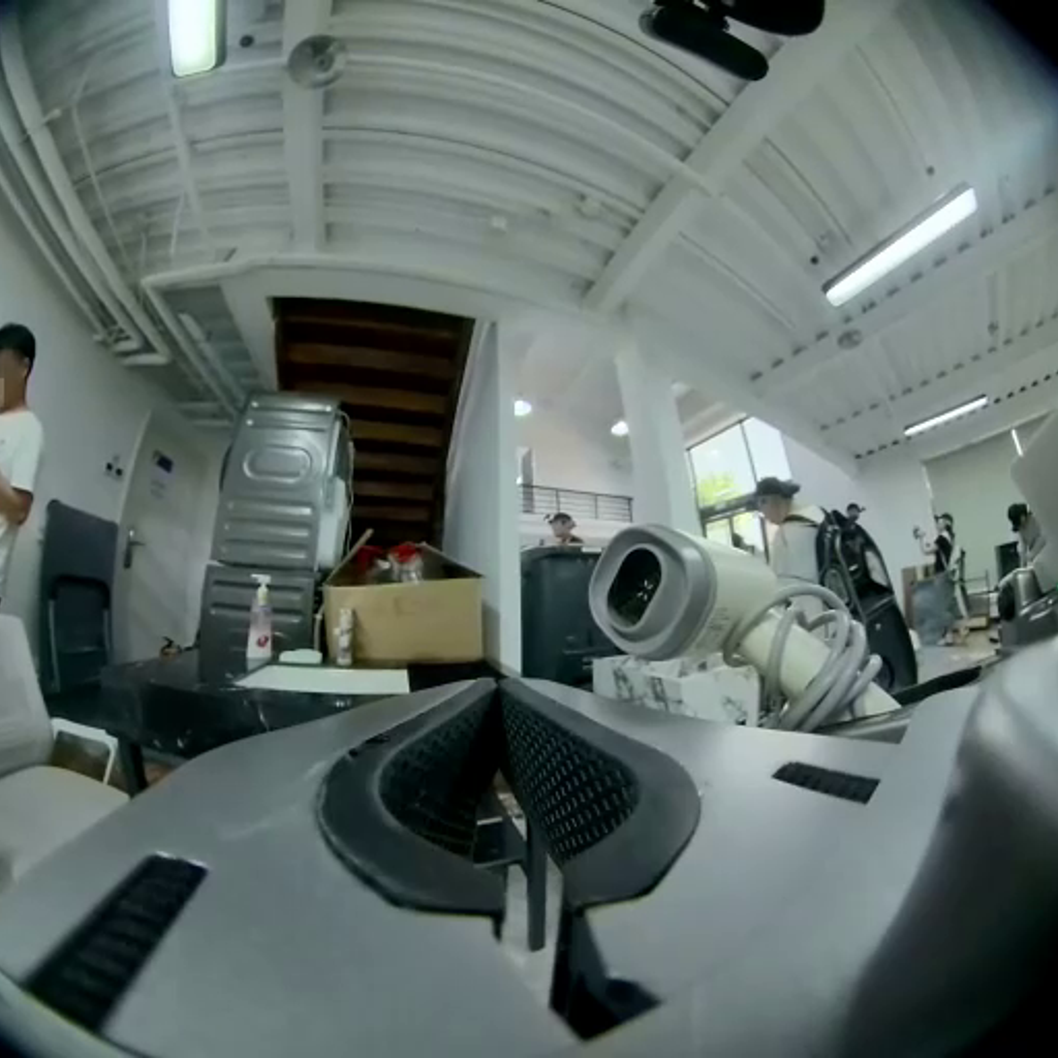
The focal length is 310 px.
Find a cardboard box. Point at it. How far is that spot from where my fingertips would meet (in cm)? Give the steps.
Where the fingertips would meet: pixel (512, 671), depth: about 11.0 cm
Cardboard box: pixel (428, 623), depth: about 104.1 cm
Ahead = object depth - fingertip depth = 104.1 - 11.0 = 93.1 cm
Right of the fingertips: about -22.3 cm
Down from the fingertips: about 27.6 cm
Total distance = sqrt(ahead^2 + right^2 + down^2) = sqrt(93.1^2 + (-22.3)^2 + 27.6^2) = 99.6 cm
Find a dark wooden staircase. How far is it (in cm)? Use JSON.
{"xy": [387, 362], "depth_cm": 192.3}
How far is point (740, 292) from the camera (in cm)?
146.7
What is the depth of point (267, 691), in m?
0.51
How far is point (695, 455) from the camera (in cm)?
564.8
